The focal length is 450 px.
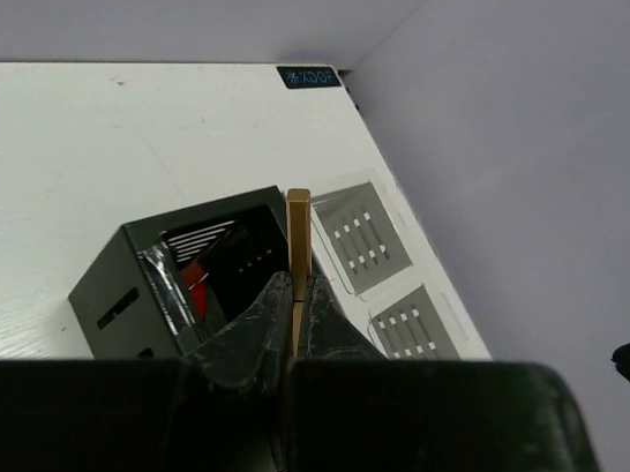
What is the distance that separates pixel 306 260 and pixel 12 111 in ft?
1.05

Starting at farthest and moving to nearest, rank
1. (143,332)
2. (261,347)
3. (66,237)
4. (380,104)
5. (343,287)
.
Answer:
(380,104) → (66,237) → (343,287) → (143,332) → (261,347)

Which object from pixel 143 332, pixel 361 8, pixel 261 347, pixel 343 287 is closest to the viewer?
pixel 261 347

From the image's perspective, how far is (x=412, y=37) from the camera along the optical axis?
2.022 ft

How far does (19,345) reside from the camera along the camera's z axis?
0.941 ft

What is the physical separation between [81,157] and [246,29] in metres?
0.22

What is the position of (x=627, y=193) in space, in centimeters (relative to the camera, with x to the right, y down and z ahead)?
(35.0, -4.8, 50.0)

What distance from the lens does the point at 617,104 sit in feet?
1.59

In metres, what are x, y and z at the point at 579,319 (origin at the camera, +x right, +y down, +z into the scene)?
(0.336, 0.105, 0.569)

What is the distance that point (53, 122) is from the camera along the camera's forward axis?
0.36 meters

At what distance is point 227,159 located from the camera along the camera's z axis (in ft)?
1.49

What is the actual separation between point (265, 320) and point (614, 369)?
24.29 inches

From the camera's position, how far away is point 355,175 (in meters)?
0.36

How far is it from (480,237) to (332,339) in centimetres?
58.4

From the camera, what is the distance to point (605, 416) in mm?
579

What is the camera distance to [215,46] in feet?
1.54

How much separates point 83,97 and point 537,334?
602 millimetres

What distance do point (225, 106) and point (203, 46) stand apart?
6.2 centimetres

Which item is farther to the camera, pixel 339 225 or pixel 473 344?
pixel 473 344

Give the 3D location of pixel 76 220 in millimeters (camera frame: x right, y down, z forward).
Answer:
(-179, -11, 339)

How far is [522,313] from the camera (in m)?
0.62

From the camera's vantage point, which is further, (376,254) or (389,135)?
(389,135)

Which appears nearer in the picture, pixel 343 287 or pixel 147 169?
pixel 343 287
